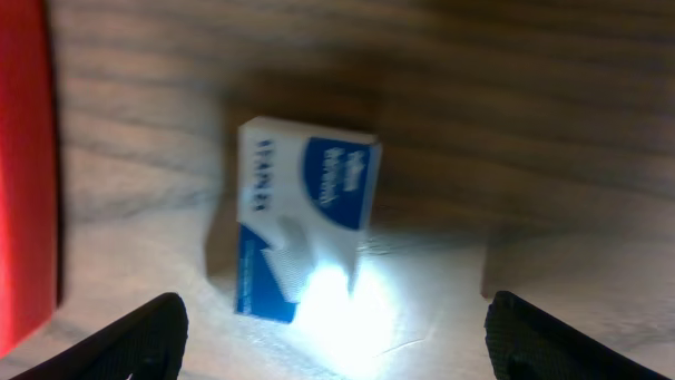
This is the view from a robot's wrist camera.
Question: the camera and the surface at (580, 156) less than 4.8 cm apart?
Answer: No

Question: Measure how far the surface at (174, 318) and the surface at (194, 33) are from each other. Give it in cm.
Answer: 7.0 cm

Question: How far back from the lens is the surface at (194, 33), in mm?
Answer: 88 mm

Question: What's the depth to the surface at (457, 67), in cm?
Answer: 8.5 cm

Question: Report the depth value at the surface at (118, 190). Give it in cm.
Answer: 10.3 cm

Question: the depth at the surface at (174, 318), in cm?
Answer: 8.9 cm

